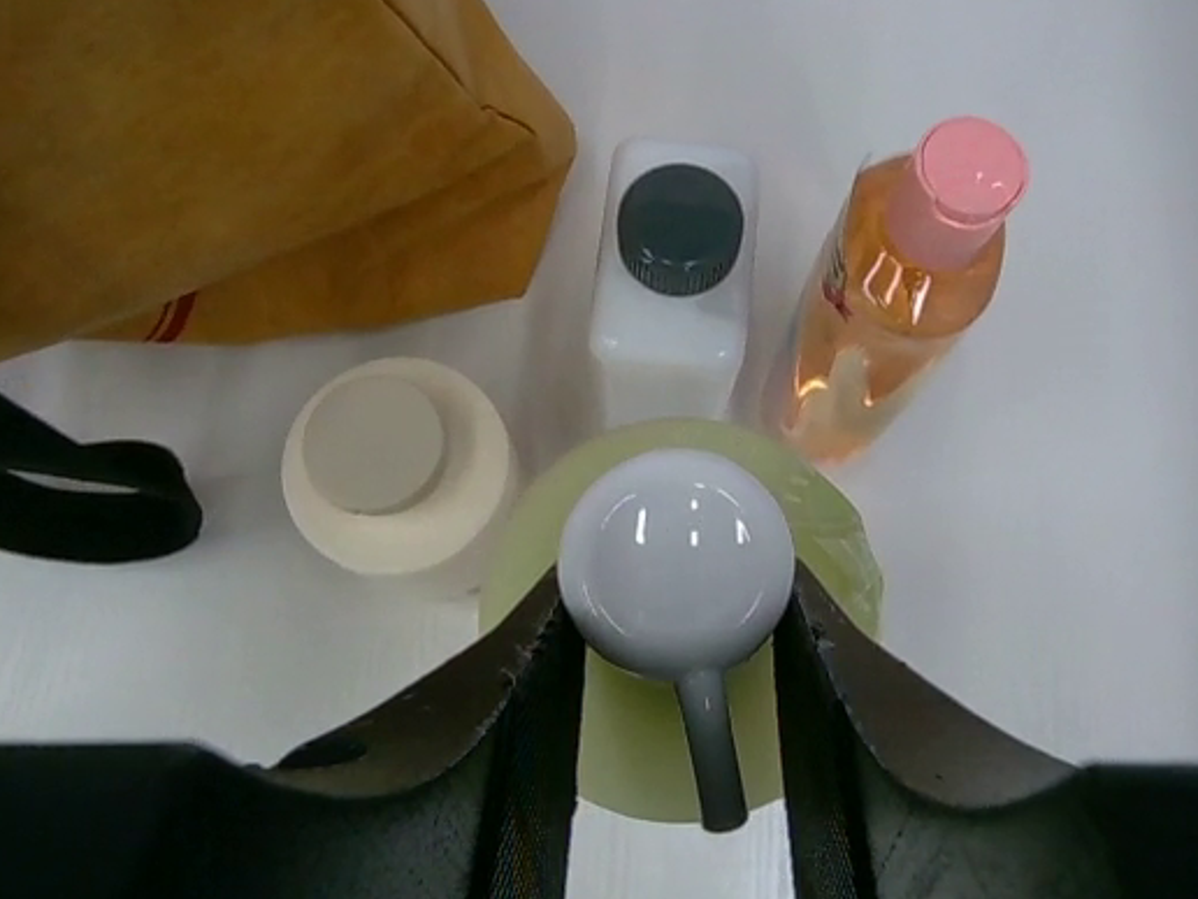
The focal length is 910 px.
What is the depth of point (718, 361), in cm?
26.0
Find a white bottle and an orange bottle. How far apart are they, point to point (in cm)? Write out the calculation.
White bottle: pixel (669, 317), depth ≈ 25.8 cm
Orange bottle: pixel (906, 270), depth ≈ 26.0 cm
Difference in the image plane ≈ 6.9 cm
Depth difference = 26.0 − 25.8 = 0.2 cm
Total distance = √(difference in the image plane² + depth difference²) = √(6.9² + 0.2²) = 6.9 cm
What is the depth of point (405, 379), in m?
0.28
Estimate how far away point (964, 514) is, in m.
0.42
